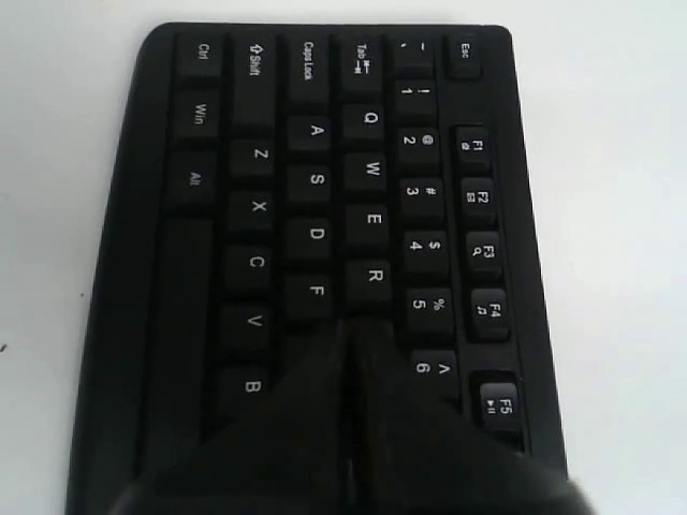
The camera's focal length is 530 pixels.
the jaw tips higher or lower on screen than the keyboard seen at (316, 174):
lower
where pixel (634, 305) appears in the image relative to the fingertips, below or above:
above
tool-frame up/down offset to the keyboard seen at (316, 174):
up: 1.2 inches
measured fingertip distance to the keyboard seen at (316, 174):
3.1 inches
